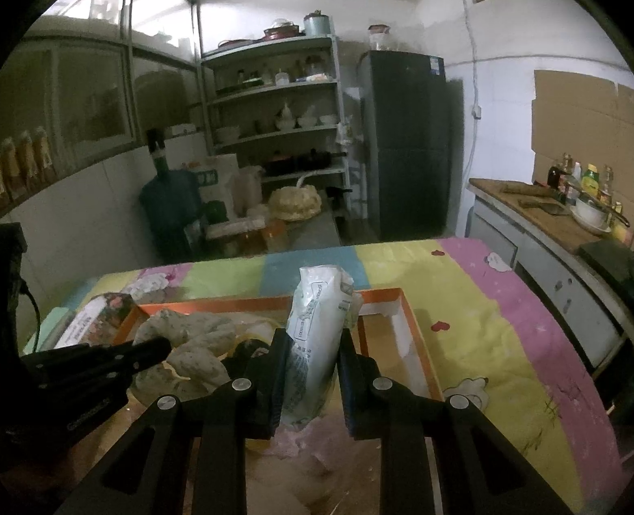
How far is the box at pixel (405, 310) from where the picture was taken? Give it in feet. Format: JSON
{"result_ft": 0.7}

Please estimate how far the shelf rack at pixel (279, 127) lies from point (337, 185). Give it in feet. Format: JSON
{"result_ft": 2.2}

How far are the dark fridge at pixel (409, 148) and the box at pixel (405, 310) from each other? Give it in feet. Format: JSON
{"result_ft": 5.5}

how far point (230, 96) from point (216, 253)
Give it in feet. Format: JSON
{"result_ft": 4.2}

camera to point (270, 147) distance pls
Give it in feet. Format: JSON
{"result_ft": 6.2}

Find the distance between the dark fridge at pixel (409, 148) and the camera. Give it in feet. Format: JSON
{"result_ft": 5.1}

